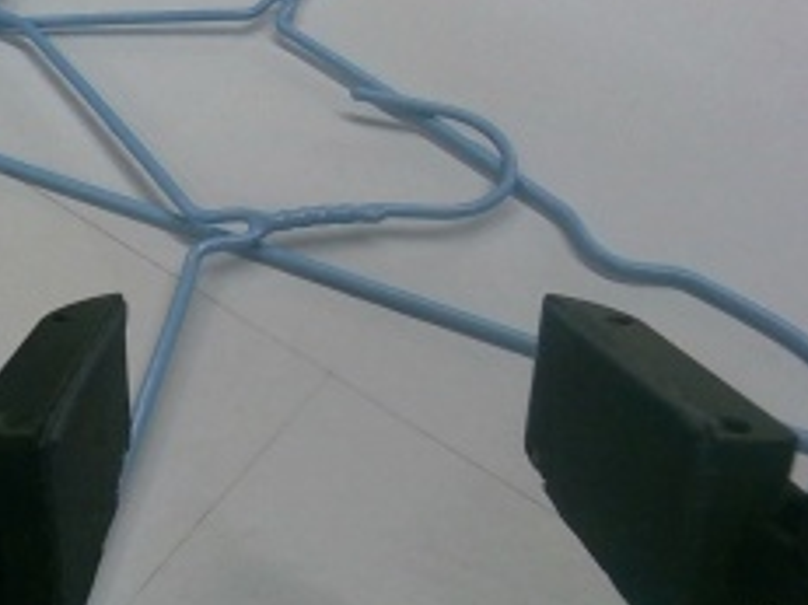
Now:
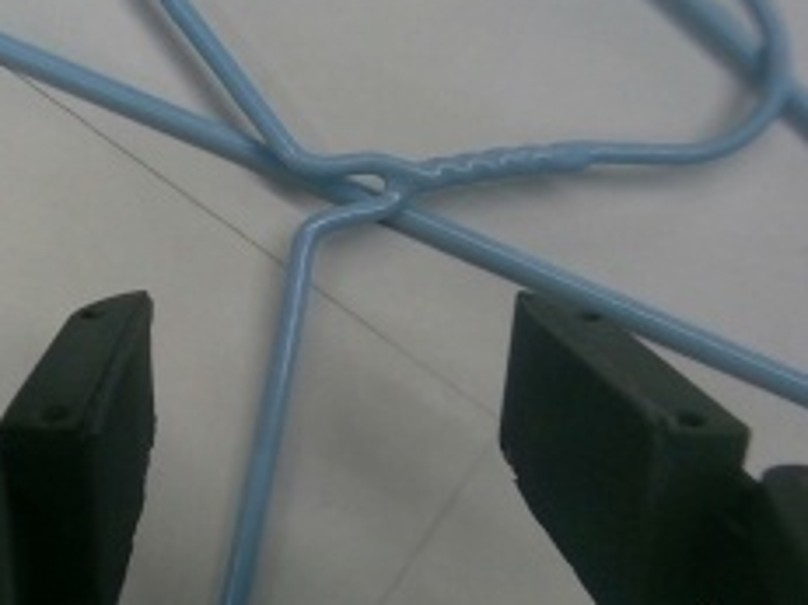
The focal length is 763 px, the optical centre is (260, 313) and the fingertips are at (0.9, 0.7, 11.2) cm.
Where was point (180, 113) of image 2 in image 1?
[124, 199]
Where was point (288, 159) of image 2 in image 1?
[188, 215]
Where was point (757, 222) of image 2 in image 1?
[504, 254]
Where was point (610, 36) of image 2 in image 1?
[404, 158]
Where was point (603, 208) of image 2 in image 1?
[398, 245]
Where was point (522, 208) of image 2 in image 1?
[344, 245]
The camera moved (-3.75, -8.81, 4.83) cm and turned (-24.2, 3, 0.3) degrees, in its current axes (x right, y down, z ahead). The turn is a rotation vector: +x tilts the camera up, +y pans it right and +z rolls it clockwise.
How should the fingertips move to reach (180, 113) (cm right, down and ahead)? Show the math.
In image 1: (124, 199)
Lens distortion: small
Corrected for the turn = (124, 199) rotated by (24.2, -3, -0.3) degrees = (52, -180)
Parallax in y = -180 − 113 = -293 px
Pixels from centre = -180 − 313 = -493 px
Depth = (focal length × move down − pixels from centre × move ahead) ÷ parallax = (763 × (-8.81) − (-493) × 4.83) ÷ (-293) = (-6722.03 − (-2381.19)) ÷ (-293) = -4340.84 ÷ (-293) = 14.8 cm
Right of the camera = (x − centre x) × depth ÷ focal length = (180 − 260) × 14.8 ÷ 763 = -1.6 cm
Down from the camera = (y − centre y) × depth ÷ focal length = (113 − 313) × 14.8 ÷ 763 = -3.9 cm
From the fingertips = (right, down, depth) − fingertips = (-1.6, -3.9, 14.8) − (0.9, 0.7, 11.2) = (-2.5, -4.6, 3.6) cm
Would the fingertips close on that exact spot? no
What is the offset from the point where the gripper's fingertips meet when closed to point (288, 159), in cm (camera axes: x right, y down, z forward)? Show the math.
In image 1: (188, 215)
Lens distortion: small
Corrected for the turn = (188, 215) rotated by (24.2, -3, -0.3) degrees = (130, -157)
Parallax in y = -157 − 159 = -316 px
Pixels from centre = -157 − 313 = -470 px
Depth = (focal length × move down − pixels from centre × move ahead) ÷ parallax = (763 × (-8.81) − (-470) × 4.83) ÷ (-316) = (-6722.03 − (-2270.1)) ÷ (-316) = -4451.93 ÷ (-316) = 14.1 cm
Right of the camera = (x − centre x) × depth ÷ focal length = (288 − 260) × 14.1 ÷ 763 = 0.5 cm
Down from the camera = (y − centre y) × depth ÷ focal length = (159 − 313) × 14.1 ÷ 763 = -2.8 cm
From the fingertips = (right, down, depth) − fingertips = (0.5, -2.8, 14.1) − (0.9, 0.7, 11.2) = (-0.4, -3.5, 2.9) cm
Would the fingertips close on that exact spot? no
